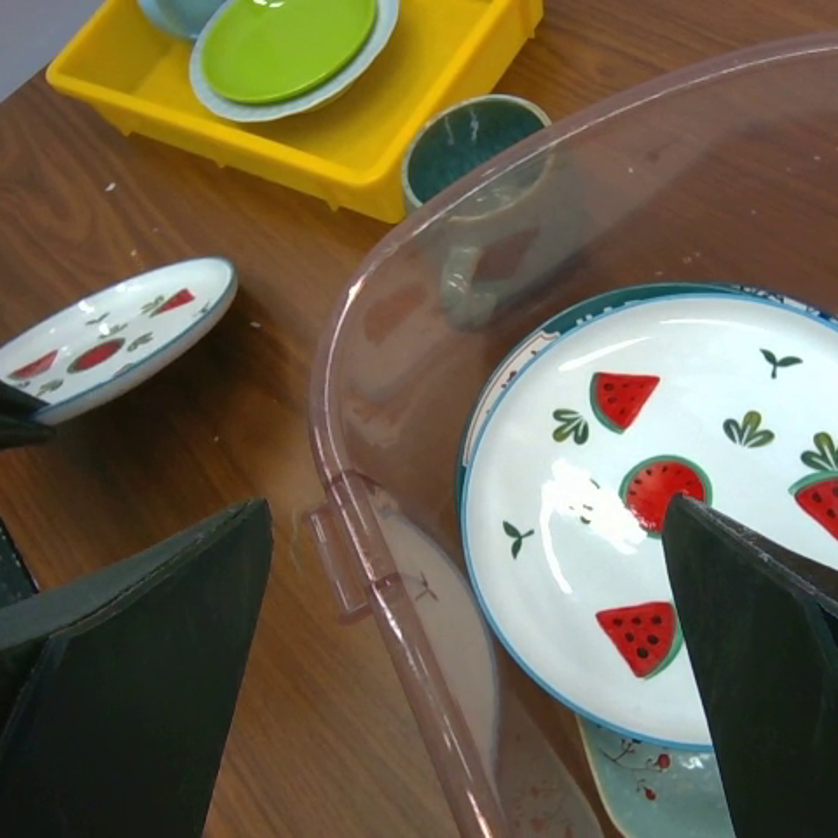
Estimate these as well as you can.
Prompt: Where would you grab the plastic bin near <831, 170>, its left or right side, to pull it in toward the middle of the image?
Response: left

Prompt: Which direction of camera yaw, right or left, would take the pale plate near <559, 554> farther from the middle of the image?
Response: left

